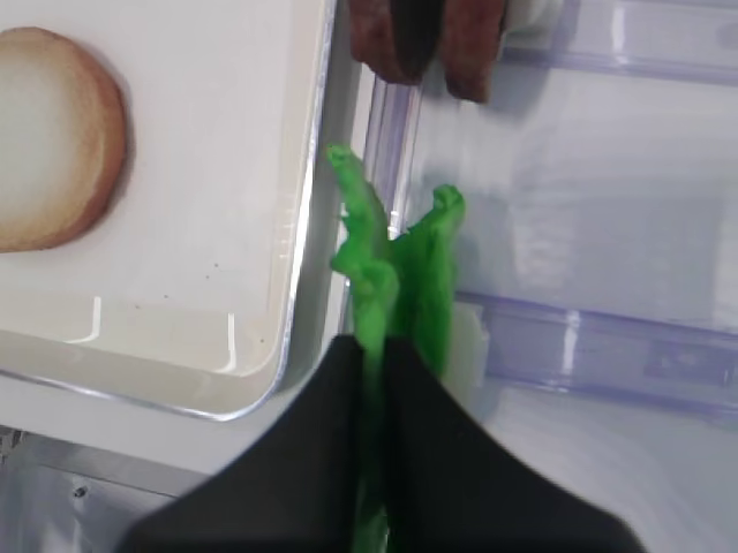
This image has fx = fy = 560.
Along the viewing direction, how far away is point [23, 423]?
about 27.1 centimetres
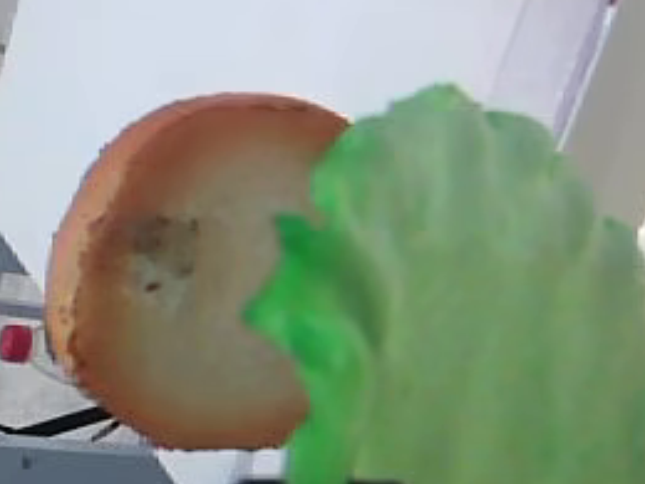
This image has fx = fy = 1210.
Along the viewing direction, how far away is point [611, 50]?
about 25.5 centimetres
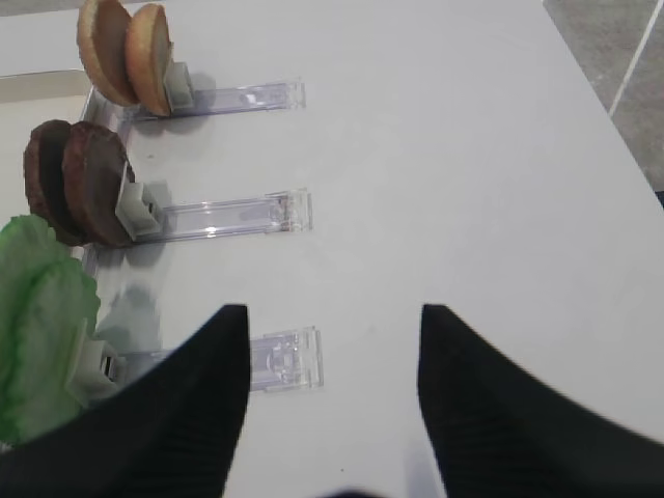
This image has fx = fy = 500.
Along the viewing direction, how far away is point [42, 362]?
about 25.9 centimetres
